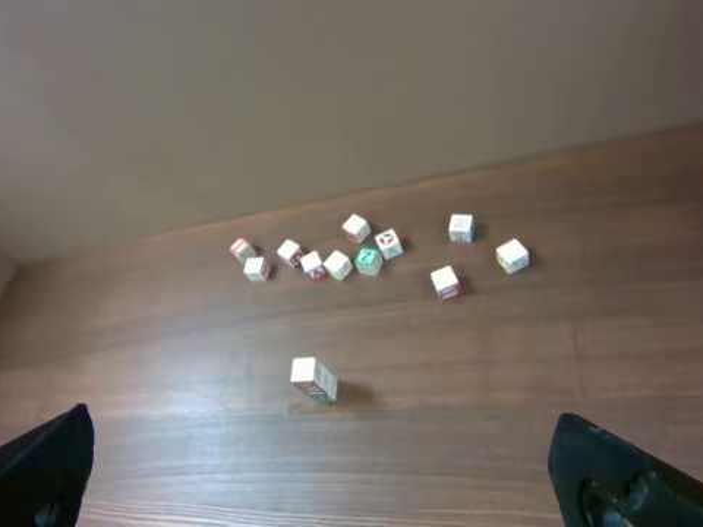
the surface at column 580, row 62 depth estimate (centimetres) ... 64.1
depth at the table @ column 296, row 322 (centimetres) ... 73.8
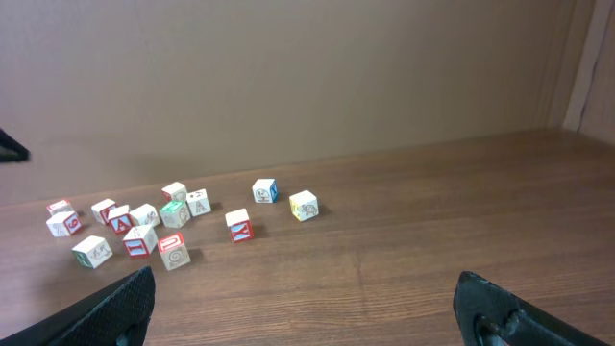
the plain wall @ column 289, row 67 depth estimate (centimetres) ... 56.2
depth at the cubes @ column 174, row 252 (centimetres) ... 39.1
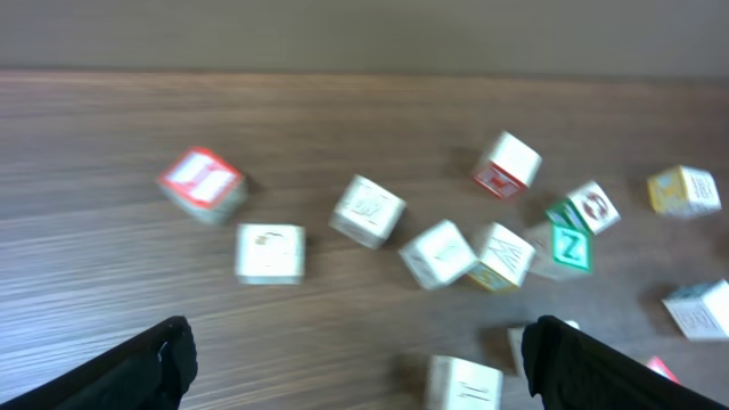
the pale cube @ column 270, row 253 depth estimate (centimetres) ... 21.3
depth at the red-printed cube @ column 203, row 183 (centimetres) ... 21.7
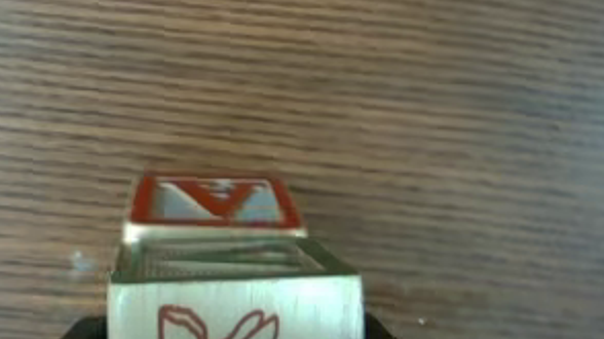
the surface at column 257, row 83 depth estimate (centimetres) ... 13.5
depth at the surface at column 87, row 97 (centimetres) ... 13.0
